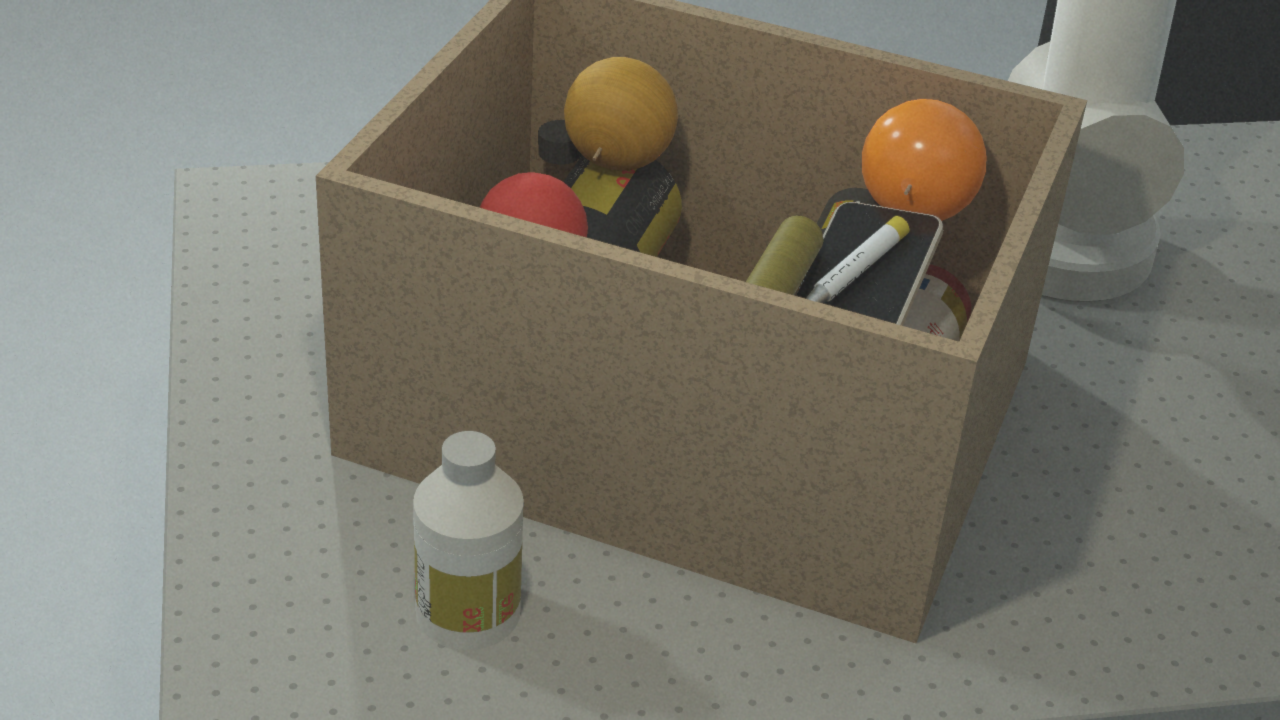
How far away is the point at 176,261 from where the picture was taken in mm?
1430

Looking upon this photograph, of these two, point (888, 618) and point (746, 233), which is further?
point (746, 233)

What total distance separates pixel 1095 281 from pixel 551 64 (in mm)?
434

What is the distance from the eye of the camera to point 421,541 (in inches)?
43.68

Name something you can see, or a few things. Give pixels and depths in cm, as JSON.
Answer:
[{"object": "bottle", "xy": [468, 547], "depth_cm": 109.4}, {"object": "cap", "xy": [556, 143], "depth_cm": 134.4}]

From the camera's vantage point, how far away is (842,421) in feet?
3.59

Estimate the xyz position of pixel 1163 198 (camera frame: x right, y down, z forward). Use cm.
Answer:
(38.3, -11.8, 141.4)

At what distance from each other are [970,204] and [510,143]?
0.33 m

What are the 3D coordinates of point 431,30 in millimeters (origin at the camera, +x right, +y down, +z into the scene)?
(-344, -544, 3193)

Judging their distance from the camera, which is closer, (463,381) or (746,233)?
(463,381)

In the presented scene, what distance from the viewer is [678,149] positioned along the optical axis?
1.38 meters

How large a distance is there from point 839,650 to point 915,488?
0.410ft

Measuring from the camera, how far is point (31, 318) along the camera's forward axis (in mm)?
2542

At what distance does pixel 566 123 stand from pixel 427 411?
0.22 m

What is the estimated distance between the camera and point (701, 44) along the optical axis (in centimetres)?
132.6

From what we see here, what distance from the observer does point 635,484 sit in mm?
1184

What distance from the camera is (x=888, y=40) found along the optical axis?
325.6cm

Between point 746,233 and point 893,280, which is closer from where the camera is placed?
point 893,280
